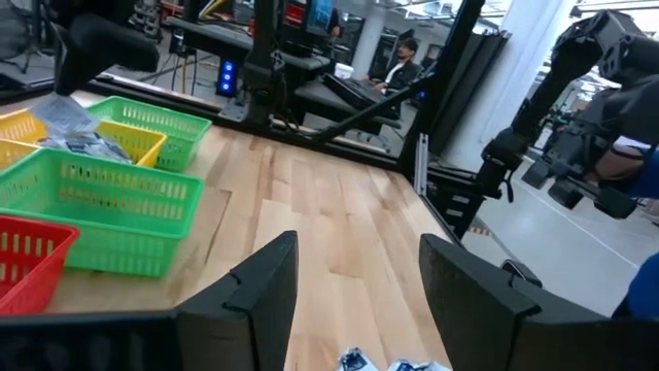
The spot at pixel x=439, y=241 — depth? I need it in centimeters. Estimated at 9.8 cm.
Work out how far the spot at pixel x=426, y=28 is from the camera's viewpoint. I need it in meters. 3.161 m from the camera.
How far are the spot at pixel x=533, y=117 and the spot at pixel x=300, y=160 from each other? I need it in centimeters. The distance is about 57.4 cm.
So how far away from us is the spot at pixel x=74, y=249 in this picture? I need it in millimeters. Roughly 263 mm from the viewpoint.
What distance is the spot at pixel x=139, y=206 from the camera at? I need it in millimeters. It's about 358 mm away.
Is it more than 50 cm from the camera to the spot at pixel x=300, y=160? yes
